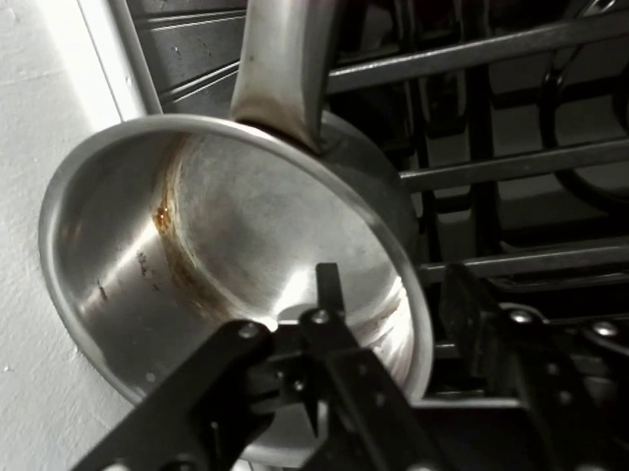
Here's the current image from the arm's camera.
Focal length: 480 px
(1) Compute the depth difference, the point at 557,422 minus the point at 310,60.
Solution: -4.4 cm
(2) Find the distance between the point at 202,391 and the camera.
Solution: 9.6 cm
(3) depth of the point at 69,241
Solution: 18.8 cm
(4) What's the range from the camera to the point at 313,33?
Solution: 11.9 cm
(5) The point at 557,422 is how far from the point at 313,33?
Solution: 9.9 cm
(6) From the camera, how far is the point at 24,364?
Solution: 18.0 cm
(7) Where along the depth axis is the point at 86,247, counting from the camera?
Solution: 19.8 cm
